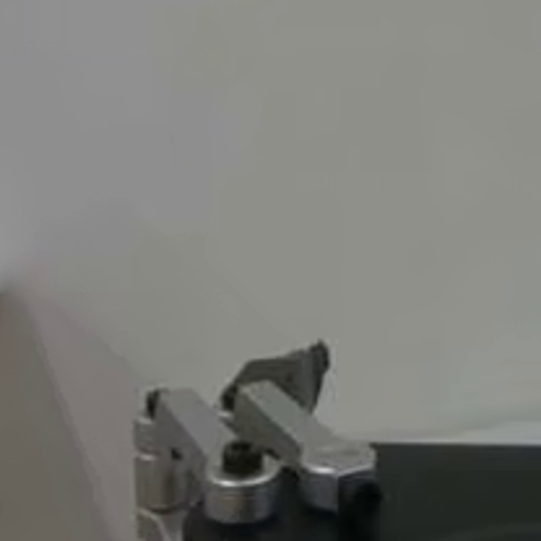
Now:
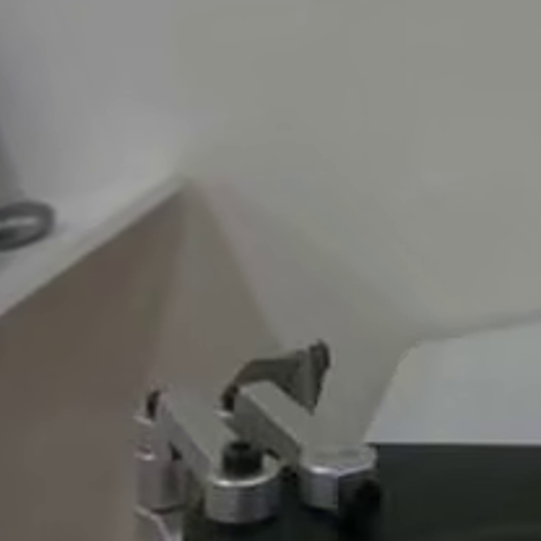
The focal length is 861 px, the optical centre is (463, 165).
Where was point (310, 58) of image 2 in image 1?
[151, 167]
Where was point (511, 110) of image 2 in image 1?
[345, 231]
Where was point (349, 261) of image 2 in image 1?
[169, 376]
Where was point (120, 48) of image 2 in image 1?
out of view
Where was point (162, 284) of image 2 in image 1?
out of view
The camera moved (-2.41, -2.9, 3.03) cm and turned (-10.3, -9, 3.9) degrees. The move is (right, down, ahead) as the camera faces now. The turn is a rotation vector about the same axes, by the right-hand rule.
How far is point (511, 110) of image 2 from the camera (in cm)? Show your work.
Match in image 1: (345, 231)
Lens distortion: small
Corrected for the turn = (345, 231) rotated by (10.3, 9, -3.9) degrees = (481, 79)
Shift in y = 79 − 110 = -31 px
Pixels from centre = 79 − 165 = -86 px
Depth = (focal length × move down − pixels from centre × move ahead) ÷ shift = (861 × (-2.9) − (-86) × 3.03) ÷ (-31) = (-2496.9 − (-260.58)) ÷ (-31) = -2236.32 ÷ (-31) = 72.1 cm
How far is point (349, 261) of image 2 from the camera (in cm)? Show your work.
Match in image 1: (169, 376)
Lens distortion: small
Corrected for the turn = (169, 376) rotated by (10.3, 9, -3.9) degrees = (328, 226)
Shift in y = 226 − 261 = -35 px
Pixels from centre = 226 − 165 = 61 px
Depth = (focal length × move down − pixels from centre × move ahead) ÷ shift = (861 × (-2.9) − 61 × 3.03) ÷ (-35) = (-2496.9 − 184.83) ÷ (-35) = -2681.73 ÷ (-35) = 76.6 cm
